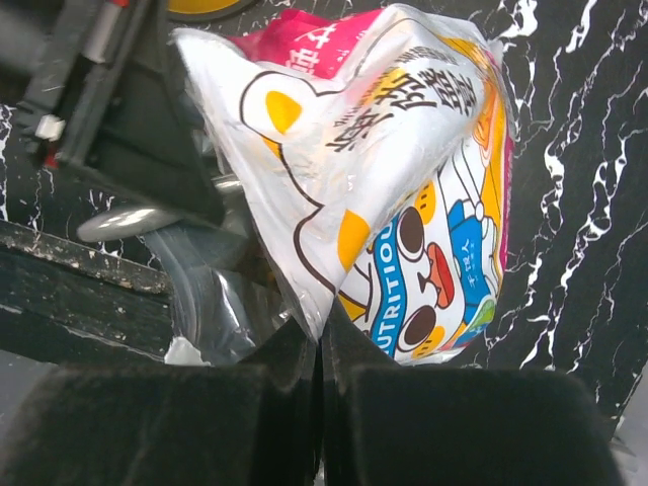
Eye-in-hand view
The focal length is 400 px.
### What's the range from the camera to pixel <604, 73>? A rough figure will do.
369 mm

### From the viewpoint of this shot, is pixel <512, 321> under 880 mm away? Return a boolean.
True

### So how much further back is pixel <614, 411> than pixel <513, 82>, then? A rough figure will do.
63 mm

### whats closer to the camera pixel <260, 212> or pixel <91, 53>
Pixel <260, 212>

### What depth does the camera see pixel <503, 295> at? A rough figure will do.
418 mm

